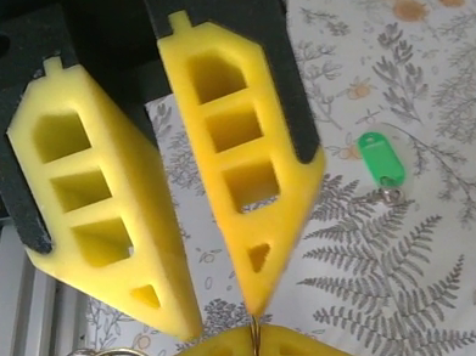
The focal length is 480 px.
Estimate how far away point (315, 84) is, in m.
0.382
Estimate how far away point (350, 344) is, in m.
0.271
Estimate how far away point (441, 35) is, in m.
0.396
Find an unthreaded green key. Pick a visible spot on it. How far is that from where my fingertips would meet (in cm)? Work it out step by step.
Where the fingertips would meet: pixel (255, 351), depth ≈ 9.3 cm
Unthreaded green key: pixel (385, 165), depth ≈ 32.9 cm
Forward = object depth - fingertip depth = 32.9 - 9.3 = 23.6 cm
Right of the fingertips ≈ 9.3 cm
Down from the fingertips ≈ -3.9 cm
Total distance = sqrt(forward^2 + right^2 + down^2) = sqrt(23.6^2 + 9.3^2 + (-3.9)^2) = 25.7 cm
